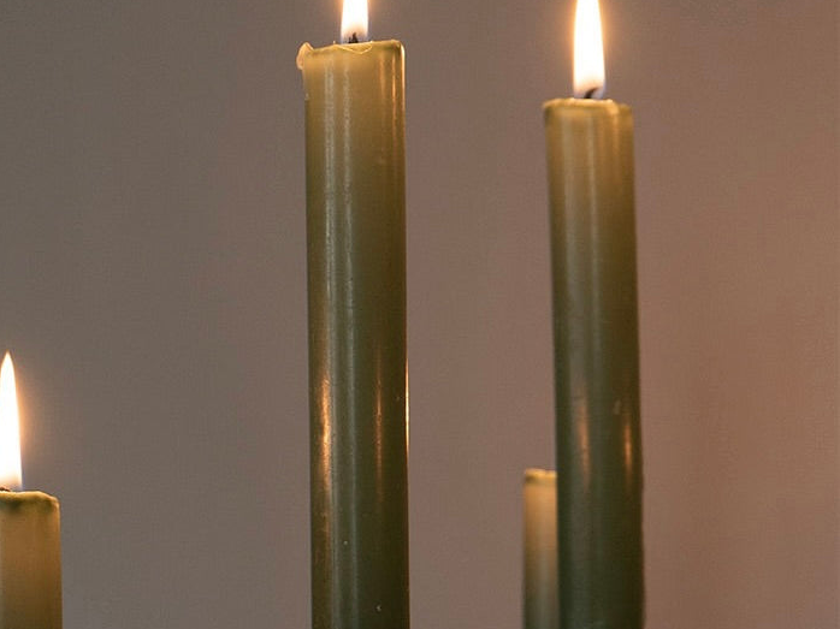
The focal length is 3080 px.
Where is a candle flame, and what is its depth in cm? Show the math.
Pixel: (6, 433)
Edge pixels: (6, 351), (6, 487)
Size in the image = 487 - 351 = 136 px
Physical size ≈ 2.8 cm
Distance from the camera = focal length * physical size / size in the image = 3080 * 2.8 / 136 = 63.4 cm
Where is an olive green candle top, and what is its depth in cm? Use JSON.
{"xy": [359, 351], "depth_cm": 61.7}
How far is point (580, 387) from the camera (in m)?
0.703
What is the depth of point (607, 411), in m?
0.702
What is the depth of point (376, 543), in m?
0.619
